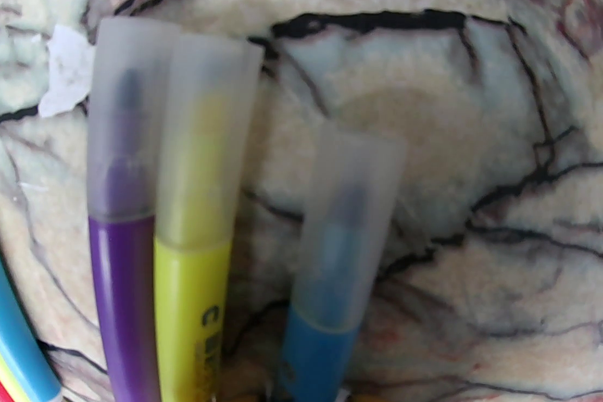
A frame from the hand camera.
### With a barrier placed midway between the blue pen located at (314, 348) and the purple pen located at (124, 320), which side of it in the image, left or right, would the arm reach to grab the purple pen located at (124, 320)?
left

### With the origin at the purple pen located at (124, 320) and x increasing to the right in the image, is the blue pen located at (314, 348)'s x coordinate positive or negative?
positive

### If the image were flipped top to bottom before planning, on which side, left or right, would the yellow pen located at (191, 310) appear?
left

